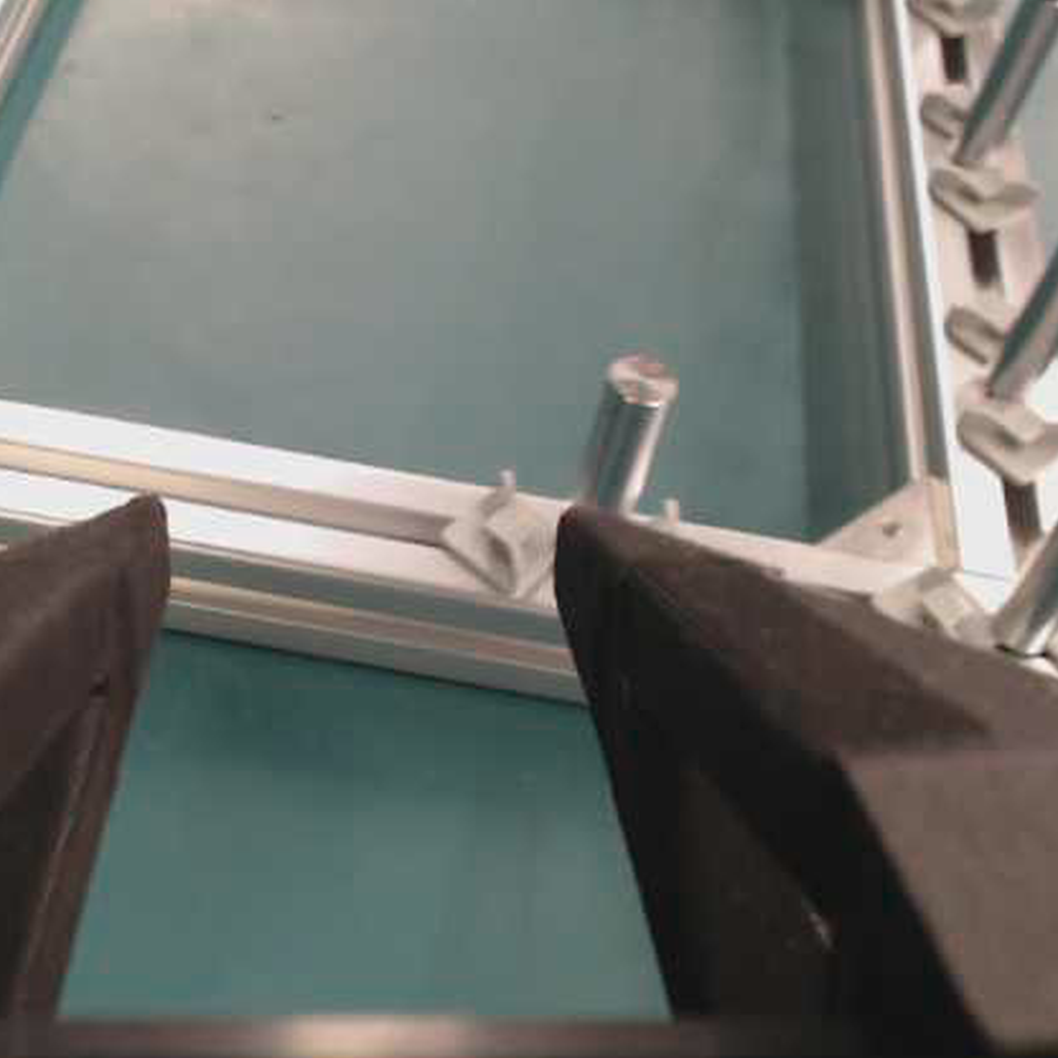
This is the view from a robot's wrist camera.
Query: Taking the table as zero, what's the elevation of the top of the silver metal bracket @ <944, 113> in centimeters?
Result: 3.6 cm
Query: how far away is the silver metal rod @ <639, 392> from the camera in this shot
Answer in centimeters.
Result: 28.3 cm
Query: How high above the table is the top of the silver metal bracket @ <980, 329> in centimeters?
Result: 3.5 cm
